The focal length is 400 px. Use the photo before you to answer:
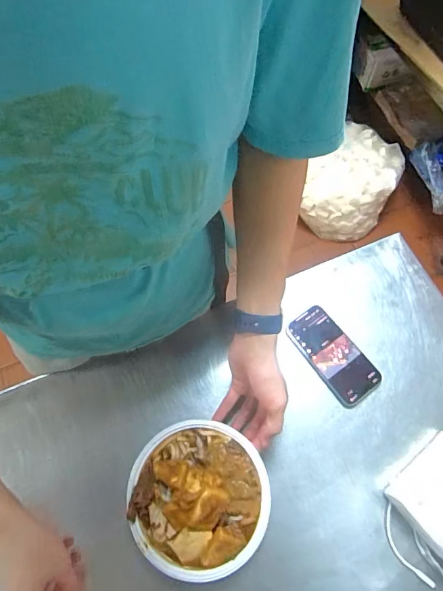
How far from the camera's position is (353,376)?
0.583 m

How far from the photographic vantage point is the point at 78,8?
168 mm

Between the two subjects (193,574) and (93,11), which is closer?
(93,11)

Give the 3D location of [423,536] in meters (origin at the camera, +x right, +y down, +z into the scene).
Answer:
(0.254, 0.302, 0.522)

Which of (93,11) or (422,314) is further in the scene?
(422,314)

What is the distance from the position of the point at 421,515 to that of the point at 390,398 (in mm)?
147

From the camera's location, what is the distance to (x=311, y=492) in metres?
0.549

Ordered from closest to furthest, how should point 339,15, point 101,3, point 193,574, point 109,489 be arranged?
point 101,3 → point 339,15 → point 193,574 → point 109,489

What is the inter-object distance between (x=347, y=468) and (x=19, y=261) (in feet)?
1.594

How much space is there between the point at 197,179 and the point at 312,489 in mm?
457

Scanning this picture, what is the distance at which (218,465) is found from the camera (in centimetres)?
50.7

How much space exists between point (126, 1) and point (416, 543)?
0.633 m

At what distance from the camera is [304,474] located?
1.834 feet

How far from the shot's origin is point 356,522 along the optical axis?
53.8 centimetres

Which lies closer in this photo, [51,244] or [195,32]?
[195,32]

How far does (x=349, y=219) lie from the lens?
1426 millimetres

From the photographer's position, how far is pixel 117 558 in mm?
614

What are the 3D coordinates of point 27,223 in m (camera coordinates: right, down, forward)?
(-0.137, -0.052, 0.281)

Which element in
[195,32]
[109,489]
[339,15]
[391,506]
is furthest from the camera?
[109,489]

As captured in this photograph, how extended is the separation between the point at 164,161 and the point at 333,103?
0.517ft

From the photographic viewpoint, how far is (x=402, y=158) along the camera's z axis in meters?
1.402

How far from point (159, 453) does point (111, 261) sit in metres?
0.310

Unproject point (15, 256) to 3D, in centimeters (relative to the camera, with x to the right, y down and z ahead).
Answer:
(-15.5, -3.0, 30.2)
